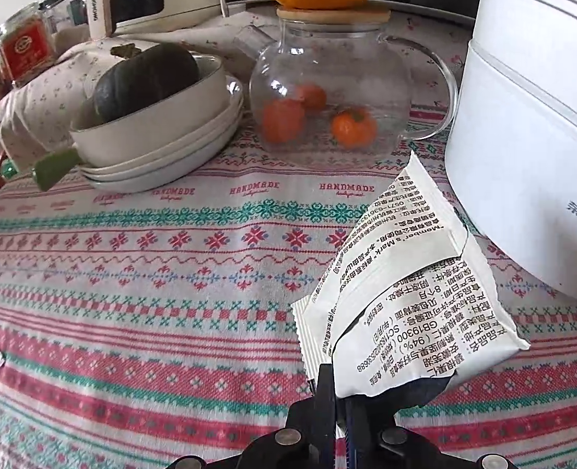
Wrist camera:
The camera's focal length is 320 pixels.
pixel (514,280)/pixel (564,434) farther from lens: pixel (514,280)
more remote of pixel (478,136) and pixel (384,402): pixel (478,136)
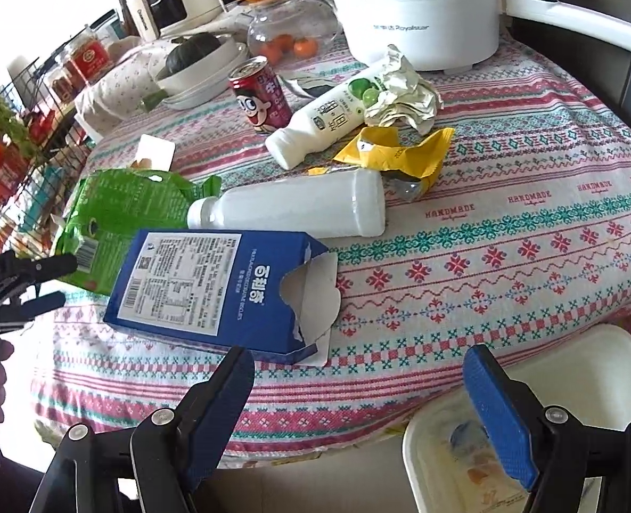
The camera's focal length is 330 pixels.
pixel (464,466)/pixel (248,79) farther from lens: pixel (248,79)
more remote of pixel (282,77) and pixel (514,307): pixel (282,77)
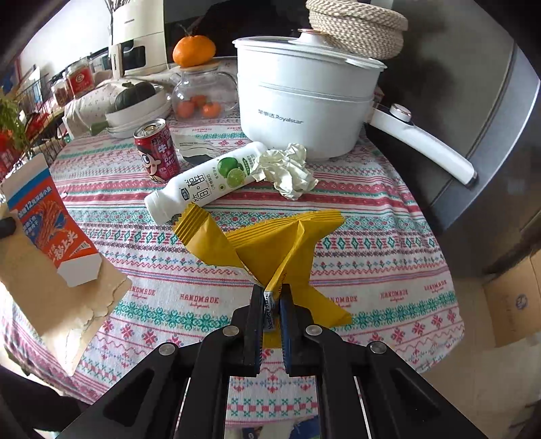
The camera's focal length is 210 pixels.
pixel (172,286)/pixel (368,163) farther from lens: pixel (368,163)
more remote of pixel (413,321) and pixel (382,349): pixel (413,321)
